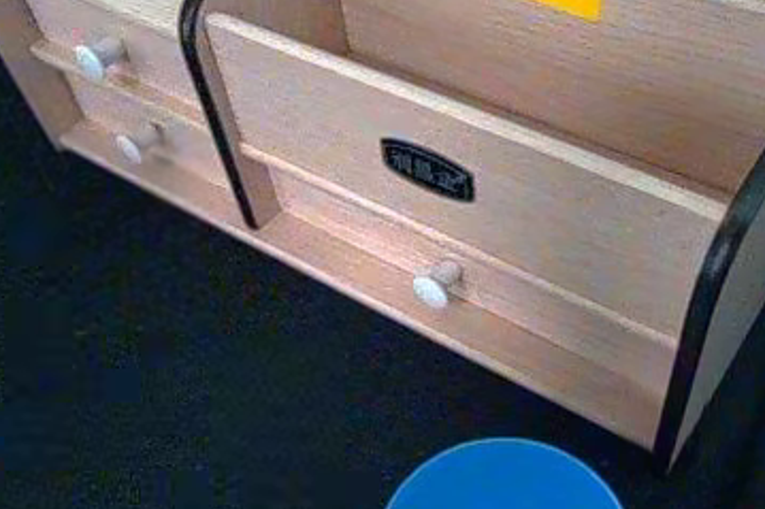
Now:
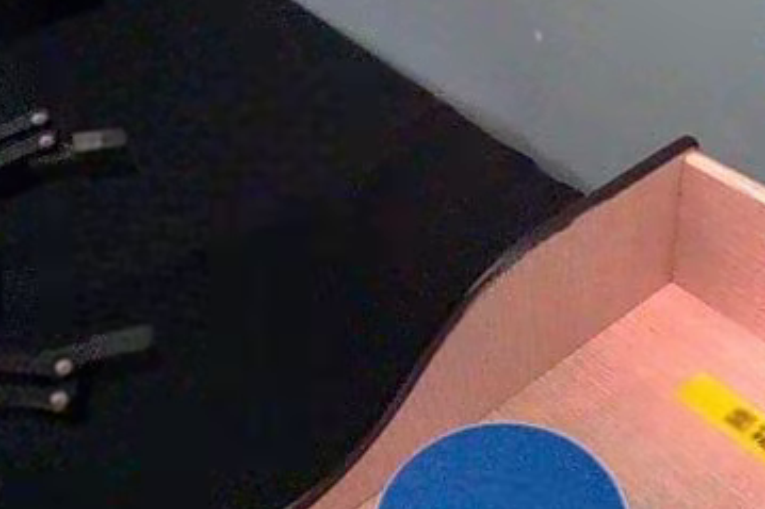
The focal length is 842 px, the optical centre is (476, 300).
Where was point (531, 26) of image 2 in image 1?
out of view
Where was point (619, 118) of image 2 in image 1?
out of view
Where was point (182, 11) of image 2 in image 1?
out of view
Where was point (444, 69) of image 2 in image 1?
out of view
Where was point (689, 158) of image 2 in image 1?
out of view
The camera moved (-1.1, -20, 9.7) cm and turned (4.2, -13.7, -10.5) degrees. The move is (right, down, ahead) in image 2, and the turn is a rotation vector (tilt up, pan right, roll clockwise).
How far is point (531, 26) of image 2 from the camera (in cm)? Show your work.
Match in image 1: out of view, so can't triangulate
Estimated depth ≈ 43.3 cm
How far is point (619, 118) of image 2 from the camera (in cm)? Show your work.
Match in image 1: out of view, so can't triangulate
Estimated depth ≈ 41.4 cm
